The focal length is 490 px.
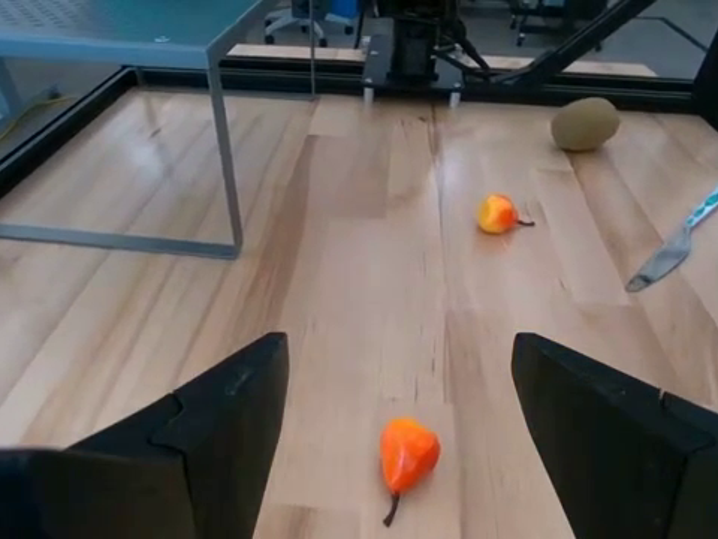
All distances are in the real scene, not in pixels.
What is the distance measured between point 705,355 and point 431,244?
0.198 m

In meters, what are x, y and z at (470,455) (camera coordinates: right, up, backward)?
(0.059, -0.098, -0.254)

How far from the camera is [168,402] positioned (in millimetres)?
72

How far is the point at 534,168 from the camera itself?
485 mm

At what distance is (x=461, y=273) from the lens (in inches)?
14.32

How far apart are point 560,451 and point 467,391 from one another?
0.203 metres

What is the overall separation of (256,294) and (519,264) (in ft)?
0.654

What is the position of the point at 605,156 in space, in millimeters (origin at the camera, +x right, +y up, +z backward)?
(259, 119, -507)

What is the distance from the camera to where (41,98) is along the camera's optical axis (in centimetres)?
262.7

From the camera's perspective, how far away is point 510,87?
59.8 cm

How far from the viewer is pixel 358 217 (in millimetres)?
416

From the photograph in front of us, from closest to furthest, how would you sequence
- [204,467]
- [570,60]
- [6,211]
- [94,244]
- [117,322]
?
[204,467], [117,322], [94,244], [6,211], [570,60]

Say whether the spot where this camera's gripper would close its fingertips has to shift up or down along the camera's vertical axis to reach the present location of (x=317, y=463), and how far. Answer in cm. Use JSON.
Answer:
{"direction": "down", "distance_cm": 8.0}

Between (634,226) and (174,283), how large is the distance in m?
0.379

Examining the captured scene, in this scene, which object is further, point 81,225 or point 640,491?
point 81,225

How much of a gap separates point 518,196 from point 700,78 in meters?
0.335

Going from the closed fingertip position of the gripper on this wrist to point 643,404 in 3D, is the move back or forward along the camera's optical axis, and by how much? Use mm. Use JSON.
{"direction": "back", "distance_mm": 40}

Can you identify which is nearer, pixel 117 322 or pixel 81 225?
pixel 117 322

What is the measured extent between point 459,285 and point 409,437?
0.485 feet

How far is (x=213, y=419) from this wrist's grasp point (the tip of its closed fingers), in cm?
5.3

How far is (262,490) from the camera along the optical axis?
8.9cm

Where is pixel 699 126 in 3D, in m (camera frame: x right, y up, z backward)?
(0.404, 0.170, -0.570)

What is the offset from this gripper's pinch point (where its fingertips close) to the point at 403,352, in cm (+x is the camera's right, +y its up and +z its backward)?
(1.7, -3.2, -19.5)

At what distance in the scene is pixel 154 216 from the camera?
41.2 cm

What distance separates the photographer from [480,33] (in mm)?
3381

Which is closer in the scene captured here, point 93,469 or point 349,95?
point 93,469

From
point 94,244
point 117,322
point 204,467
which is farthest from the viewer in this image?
point 94,244
